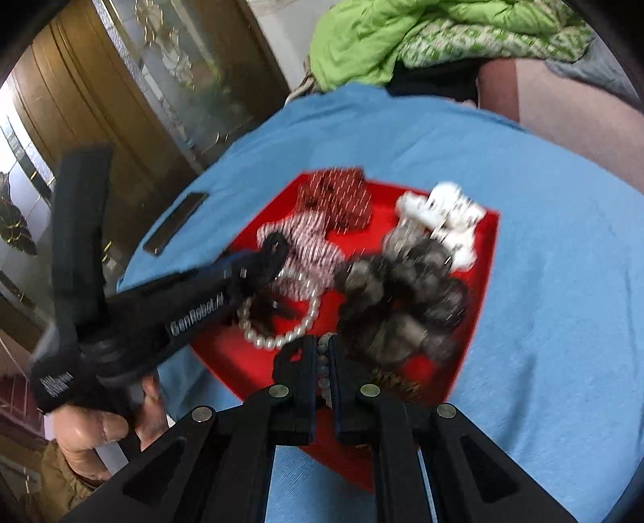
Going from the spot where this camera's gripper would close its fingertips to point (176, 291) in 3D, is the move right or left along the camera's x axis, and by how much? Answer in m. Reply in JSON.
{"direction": "left", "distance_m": 0.064}

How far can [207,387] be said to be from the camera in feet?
0.653

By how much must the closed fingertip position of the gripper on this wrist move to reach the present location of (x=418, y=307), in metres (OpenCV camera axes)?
(0.061, -0.018, 0.013)

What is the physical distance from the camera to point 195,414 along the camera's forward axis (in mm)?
63

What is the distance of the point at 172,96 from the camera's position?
0.609 meters

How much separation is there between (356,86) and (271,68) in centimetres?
63.4

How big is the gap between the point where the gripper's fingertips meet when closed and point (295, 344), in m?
0.062

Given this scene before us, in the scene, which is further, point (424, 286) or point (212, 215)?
point (212, 215)

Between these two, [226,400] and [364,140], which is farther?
[364,140]

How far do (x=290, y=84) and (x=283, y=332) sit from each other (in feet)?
3.847

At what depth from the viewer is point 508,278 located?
6.76 inches

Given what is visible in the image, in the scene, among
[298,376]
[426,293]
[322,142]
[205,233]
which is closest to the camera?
[298,376]

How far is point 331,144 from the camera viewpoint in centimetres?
39.0

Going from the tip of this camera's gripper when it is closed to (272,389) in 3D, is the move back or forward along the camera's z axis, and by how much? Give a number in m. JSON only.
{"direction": "back", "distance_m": 0.051}

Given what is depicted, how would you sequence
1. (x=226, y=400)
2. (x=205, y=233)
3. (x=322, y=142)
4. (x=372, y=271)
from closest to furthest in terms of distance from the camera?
1. (x=372, y=271)
2. (x=226, y=400)
3. (x=205, y=233)
4. (x=322, y=142)

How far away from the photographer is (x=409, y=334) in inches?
5.57

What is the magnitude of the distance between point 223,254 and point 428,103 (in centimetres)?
52.1

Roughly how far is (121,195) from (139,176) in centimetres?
9.2

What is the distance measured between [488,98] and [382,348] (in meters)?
0.596

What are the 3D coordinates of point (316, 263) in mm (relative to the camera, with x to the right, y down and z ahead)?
(-1, -11, 205)

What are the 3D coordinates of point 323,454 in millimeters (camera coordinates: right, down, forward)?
(3, 113, 130)

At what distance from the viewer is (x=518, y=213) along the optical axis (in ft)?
0.666

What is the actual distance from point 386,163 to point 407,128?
0.449 feet

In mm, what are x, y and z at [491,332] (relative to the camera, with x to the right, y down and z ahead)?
(134, 42, 153)

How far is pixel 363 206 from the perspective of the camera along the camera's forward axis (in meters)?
0.234

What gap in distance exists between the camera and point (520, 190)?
0.219 m
